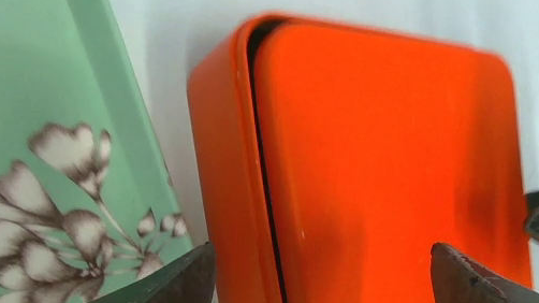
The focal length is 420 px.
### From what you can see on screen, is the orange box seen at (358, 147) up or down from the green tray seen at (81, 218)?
up

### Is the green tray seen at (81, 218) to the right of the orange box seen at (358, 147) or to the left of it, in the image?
left

